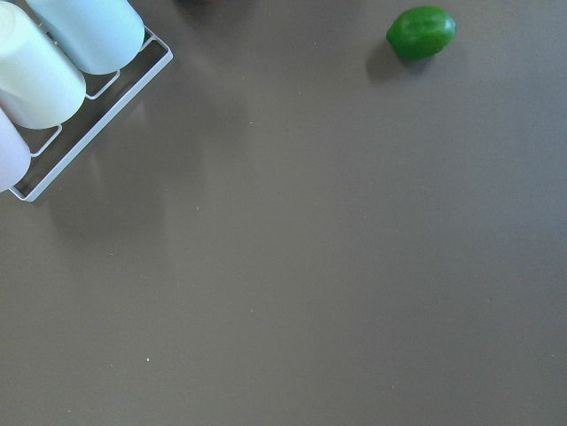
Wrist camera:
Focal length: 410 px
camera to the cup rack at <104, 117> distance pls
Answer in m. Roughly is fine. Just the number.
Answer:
0.44
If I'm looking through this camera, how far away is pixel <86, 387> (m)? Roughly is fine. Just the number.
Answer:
0.42
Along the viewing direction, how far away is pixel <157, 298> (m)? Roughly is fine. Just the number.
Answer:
0.43
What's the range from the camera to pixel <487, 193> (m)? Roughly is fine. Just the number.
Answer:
0.45
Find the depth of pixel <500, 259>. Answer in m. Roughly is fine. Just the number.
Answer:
0.44
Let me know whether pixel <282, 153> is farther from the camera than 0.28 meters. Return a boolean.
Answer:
True
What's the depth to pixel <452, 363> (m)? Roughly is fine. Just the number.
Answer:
0.43
